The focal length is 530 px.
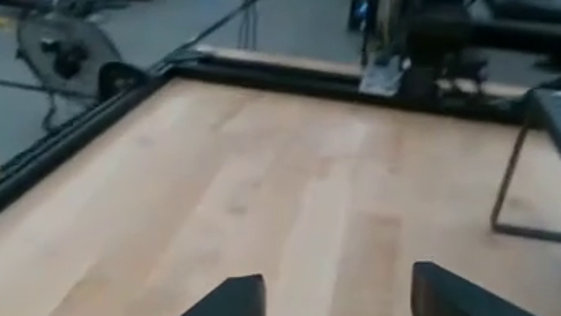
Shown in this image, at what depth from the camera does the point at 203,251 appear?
1.448ft

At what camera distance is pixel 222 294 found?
8.9 cm

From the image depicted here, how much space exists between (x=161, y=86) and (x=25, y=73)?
118.45 inches

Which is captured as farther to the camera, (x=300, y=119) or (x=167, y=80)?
(x=167, y=80)

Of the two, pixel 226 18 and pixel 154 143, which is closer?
pixel 154 143

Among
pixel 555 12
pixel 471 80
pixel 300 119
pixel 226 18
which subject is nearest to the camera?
pixel 300 119

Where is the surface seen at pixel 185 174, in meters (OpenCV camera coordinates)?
(-0.100, 0.018, 0.556)

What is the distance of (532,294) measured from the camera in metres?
0.414

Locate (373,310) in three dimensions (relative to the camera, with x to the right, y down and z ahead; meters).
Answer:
(0.070, 0.115, 0.389)

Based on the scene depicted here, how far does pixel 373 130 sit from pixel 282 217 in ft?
0.787

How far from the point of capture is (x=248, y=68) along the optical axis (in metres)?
0.837

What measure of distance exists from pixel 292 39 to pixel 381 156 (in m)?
3.792

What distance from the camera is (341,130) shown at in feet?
2.216

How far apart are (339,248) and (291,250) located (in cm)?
4.3

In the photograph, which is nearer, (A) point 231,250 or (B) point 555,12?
(A) point 231,250

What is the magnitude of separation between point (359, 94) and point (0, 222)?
493 millimetres

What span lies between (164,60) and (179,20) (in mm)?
4192

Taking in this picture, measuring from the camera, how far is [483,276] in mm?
432

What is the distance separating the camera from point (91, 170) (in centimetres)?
55.1

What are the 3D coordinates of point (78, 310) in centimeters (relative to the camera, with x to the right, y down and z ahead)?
(-14.5, 11.0, 37.2)

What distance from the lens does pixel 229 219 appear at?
1.595ft

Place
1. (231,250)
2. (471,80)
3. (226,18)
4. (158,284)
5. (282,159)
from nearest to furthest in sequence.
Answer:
(158,284) → (231,250) → (282,159) → (471,80) → (226,18)

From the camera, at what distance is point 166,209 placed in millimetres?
494
